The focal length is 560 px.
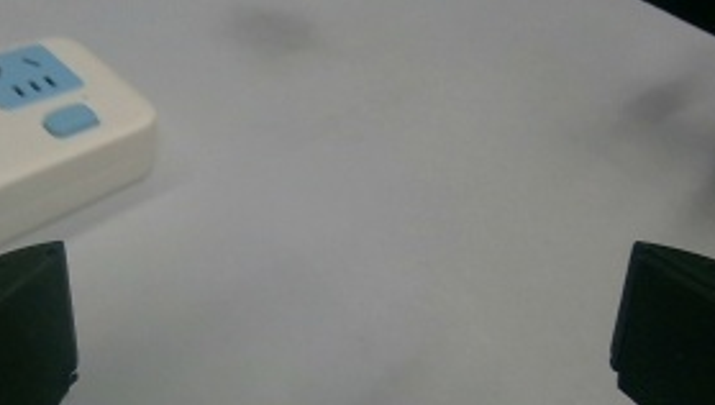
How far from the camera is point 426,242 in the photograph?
24.4 cm

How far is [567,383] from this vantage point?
0.699ft

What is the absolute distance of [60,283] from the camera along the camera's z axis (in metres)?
0.076

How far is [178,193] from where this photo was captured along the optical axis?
22.2cm

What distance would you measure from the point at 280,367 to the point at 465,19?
0.318 metres

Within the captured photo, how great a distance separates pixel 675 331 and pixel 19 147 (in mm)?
188

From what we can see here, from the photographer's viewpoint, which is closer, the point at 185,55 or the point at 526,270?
the point at 526,270

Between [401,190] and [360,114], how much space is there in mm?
58

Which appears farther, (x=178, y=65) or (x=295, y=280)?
(x=178, y=65)

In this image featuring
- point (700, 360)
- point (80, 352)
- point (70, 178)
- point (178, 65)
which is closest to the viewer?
point (700, 360)

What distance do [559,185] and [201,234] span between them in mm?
190

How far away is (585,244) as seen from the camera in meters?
0.274

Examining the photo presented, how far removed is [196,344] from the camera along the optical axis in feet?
0.583

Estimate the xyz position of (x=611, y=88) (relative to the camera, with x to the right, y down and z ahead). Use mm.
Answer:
(170, -77, 402)

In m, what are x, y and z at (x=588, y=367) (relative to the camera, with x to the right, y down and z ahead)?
(0.087, 0.063, 0.221)

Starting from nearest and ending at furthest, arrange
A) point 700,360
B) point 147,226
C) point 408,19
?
point 700,360 < point 147,226 < point 408,19

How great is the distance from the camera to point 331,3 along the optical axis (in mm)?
379

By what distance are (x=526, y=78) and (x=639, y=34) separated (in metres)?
0.175

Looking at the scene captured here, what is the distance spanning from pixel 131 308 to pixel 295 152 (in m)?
0.112

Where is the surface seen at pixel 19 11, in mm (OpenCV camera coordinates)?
(-179, -102, 276)

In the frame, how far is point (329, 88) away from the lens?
12.09 inches

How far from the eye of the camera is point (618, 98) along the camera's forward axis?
0.395m

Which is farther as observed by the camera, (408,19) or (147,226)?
(408,19)
